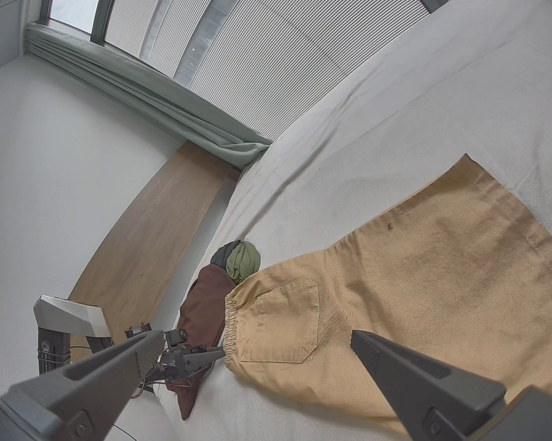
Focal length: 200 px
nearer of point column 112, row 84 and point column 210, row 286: Point column 210, row 286.
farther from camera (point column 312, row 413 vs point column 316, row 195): Point column 316, row 195.
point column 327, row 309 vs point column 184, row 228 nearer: Point column 327, row 309.
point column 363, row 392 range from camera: 13.6 centimeters.
